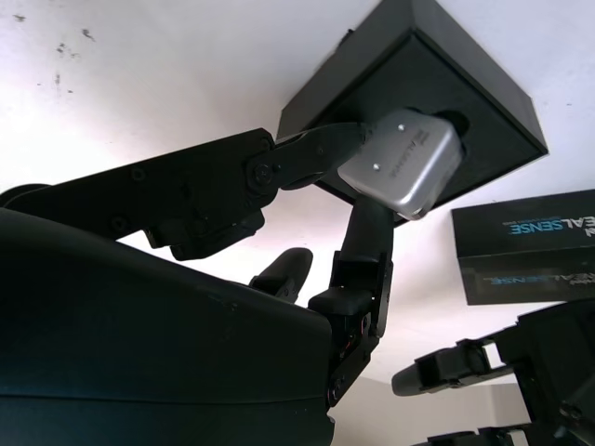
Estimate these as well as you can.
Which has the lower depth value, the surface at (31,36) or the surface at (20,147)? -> the surface at (31,36)
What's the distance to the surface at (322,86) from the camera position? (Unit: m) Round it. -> 0.16 meters
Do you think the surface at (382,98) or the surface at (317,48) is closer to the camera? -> the surface at (382,98)
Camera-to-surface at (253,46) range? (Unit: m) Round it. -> 0.17 meters
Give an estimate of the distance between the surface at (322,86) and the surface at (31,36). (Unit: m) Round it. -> 0.15 meters
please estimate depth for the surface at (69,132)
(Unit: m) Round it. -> 0.24 meters
